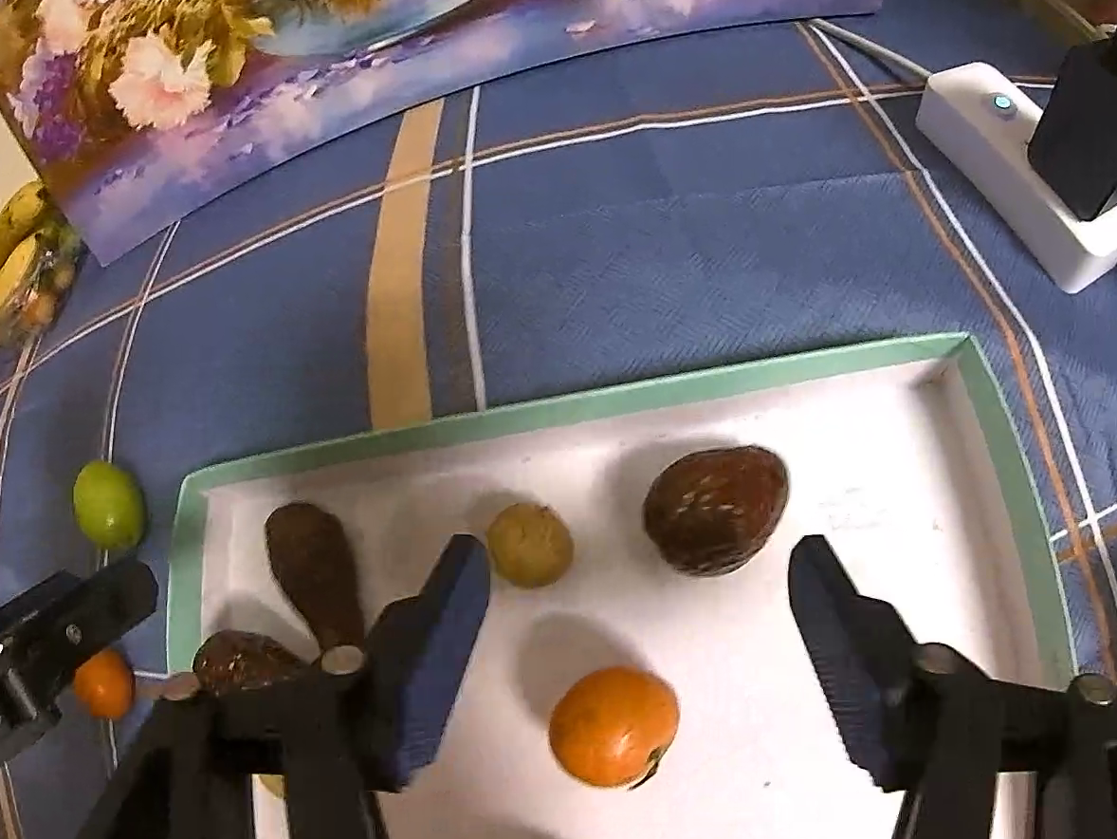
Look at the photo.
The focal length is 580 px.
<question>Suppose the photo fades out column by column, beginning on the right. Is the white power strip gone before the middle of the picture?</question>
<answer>yes</answer>
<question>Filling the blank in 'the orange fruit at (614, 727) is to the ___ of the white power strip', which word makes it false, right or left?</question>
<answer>right</answer>
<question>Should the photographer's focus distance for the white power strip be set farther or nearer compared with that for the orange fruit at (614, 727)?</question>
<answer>farther</answer>
